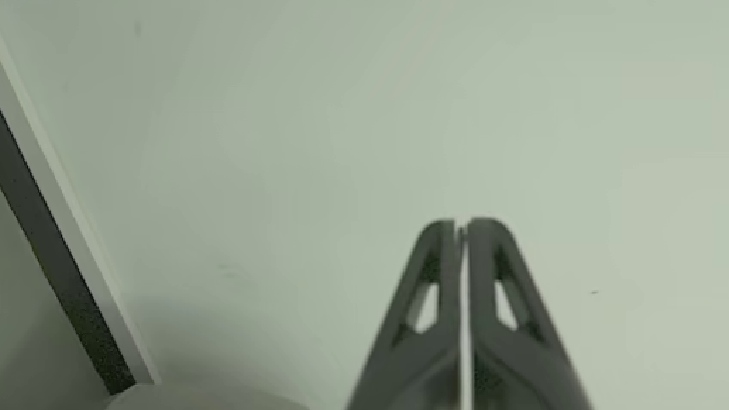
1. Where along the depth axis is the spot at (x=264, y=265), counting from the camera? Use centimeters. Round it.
78 cm
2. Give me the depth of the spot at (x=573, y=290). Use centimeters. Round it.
74 cm
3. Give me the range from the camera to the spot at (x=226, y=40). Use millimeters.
632 mm
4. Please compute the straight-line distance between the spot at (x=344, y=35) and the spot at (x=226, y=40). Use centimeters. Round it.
11 cm
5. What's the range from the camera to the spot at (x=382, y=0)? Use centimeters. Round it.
59 cm
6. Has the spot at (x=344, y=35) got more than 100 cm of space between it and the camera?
No
